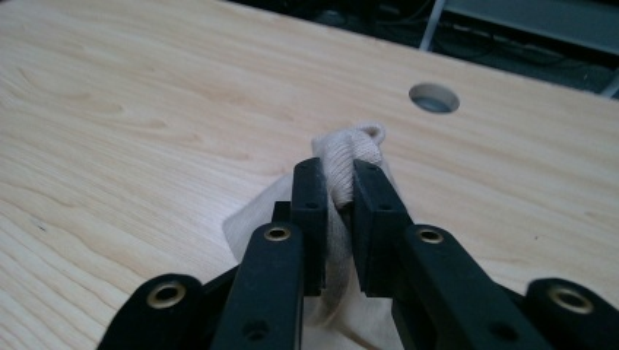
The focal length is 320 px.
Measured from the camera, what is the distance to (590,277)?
0.203 metres

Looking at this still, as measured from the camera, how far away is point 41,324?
0.173m

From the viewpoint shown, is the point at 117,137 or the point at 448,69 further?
the point at 448,69

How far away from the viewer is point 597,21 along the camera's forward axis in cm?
121.2

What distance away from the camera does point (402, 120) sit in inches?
11.59

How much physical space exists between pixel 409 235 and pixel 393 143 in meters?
0.213

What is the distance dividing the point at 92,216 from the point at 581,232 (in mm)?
343

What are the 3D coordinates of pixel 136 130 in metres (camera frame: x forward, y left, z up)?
(0.272, 0.149, 0.038)

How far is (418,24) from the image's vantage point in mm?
1713

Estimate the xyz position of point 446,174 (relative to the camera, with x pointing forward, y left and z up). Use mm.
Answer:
(254, -110, 0)

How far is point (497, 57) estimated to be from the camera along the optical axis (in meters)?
1.628

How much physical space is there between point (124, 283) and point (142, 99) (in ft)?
0.593

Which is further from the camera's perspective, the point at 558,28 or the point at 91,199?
the point at 558,28

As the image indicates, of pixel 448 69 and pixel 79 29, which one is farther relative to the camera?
pixel 79 29

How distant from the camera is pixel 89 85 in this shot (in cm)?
31.0

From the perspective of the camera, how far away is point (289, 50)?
14.33 inches

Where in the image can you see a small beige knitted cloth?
(352, 152)

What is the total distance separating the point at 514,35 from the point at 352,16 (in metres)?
0.839
